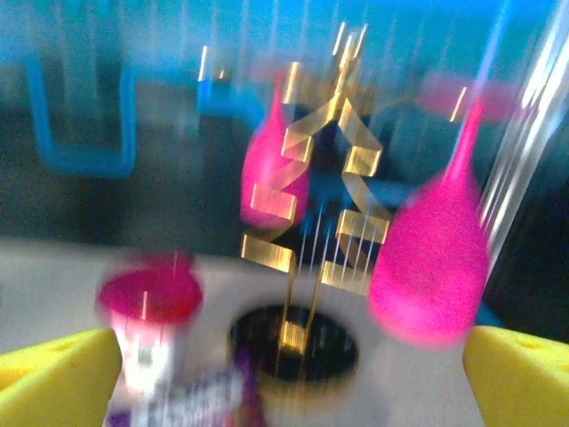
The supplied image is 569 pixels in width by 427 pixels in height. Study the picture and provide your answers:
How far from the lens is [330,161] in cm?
50.5

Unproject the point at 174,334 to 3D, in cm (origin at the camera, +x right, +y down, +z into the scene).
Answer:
(-9.7, 10.3, 30.2)

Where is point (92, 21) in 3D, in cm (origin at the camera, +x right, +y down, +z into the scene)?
(-23.8, -24.1, 42.6)

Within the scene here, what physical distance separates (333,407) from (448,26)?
47.5cm

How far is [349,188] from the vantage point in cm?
52.1

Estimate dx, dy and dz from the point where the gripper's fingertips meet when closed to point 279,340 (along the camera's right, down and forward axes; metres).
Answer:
(-0.009, 0.108, 0.311)

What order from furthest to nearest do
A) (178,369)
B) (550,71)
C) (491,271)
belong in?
(491,271) > (550,71) > (178,369)

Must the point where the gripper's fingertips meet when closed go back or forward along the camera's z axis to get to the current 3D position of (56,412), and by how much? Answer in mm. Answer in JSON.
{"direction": "back", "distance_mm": 22}

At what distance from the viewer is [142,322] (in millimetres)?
293

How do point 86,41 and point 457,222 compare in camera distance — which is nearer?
point 457,222

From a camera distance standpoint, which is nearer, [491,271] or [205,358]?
[205,358]

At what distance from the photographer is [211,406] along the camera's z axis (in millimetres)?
301

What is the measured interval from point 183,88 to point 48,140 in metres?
0.204

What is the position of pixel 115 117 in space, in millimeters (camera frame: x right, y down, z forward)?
(-232, -135, 471)

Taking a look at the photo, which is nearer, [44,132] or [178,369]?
[178,369]

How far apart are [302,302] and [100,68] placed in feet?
1.362

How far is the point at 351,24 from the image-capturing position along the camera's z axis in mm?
438

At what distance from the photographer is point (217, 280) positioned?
0.532 meters

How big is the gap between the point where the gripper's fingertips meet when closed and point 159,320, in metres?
0.236

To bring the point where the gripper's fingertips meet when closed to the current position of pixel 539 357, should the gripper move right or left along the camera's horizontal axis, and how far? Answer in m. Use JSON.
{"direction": "right", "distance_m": 0.051}

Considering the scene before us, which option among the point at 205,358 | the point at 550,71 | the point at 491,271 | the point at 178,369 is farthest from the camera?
the point at 491,271

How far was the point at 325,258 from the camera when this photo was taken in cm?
56.5

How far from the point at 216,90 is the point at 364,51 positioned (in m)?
0.201

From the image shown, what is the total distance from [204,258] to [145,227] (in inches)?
4.05

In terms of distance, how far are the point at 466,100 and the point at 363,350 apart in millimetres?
364

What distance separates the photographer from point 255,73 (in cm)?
45.7

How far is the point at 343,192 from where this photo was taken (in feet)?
1.717
